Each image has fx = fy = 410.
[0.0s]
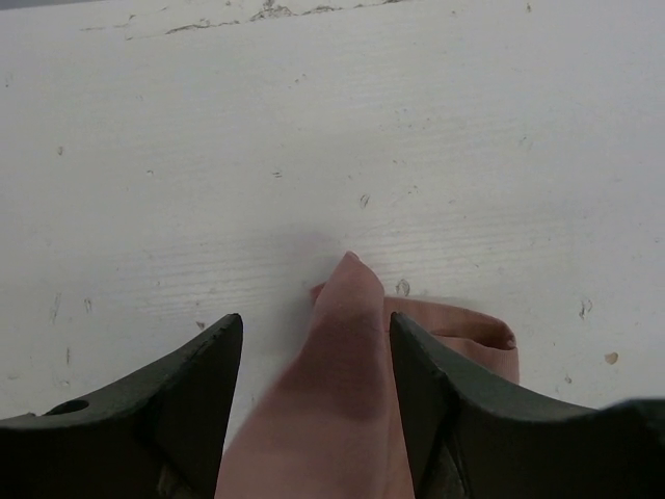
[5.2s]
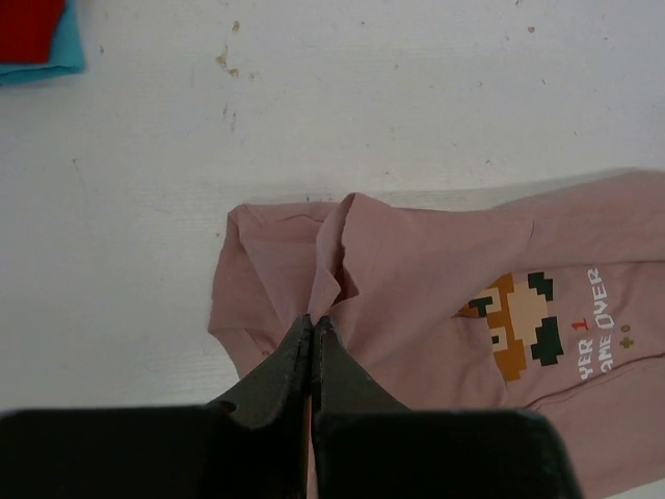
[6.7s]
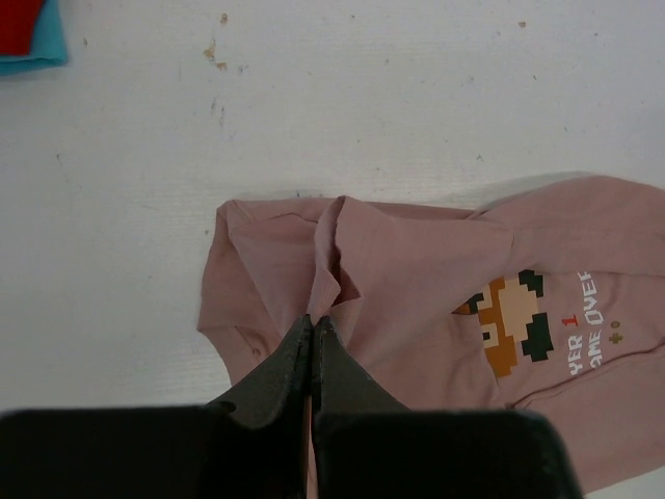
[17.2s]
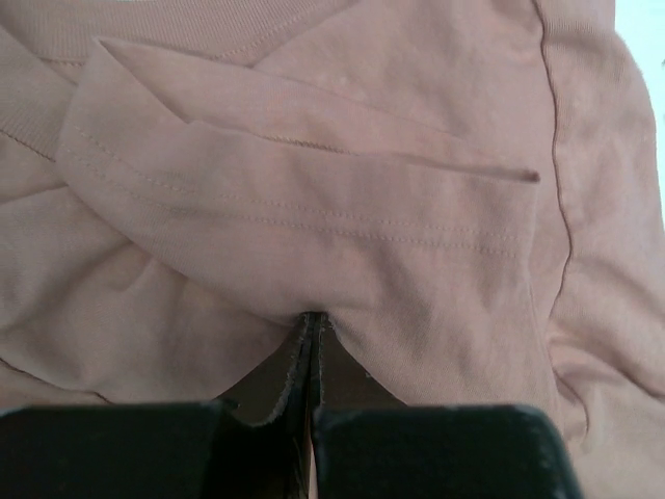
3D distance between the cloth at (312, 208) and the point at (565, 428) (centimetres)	15
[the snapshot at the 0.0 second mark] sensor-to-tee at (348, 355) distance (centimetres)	17
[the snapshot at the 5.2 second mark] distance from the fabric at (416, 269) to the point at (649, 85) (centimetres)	30
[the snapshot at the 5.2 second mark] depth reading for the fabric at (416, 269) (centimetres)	27
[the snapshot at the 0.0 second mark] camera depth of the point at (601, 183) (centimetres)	20
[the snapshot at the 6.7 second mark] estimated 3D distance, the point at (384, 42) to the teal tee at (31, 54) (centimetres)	27
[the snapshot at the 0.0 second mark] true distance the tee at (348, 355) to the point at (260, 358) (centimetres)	5
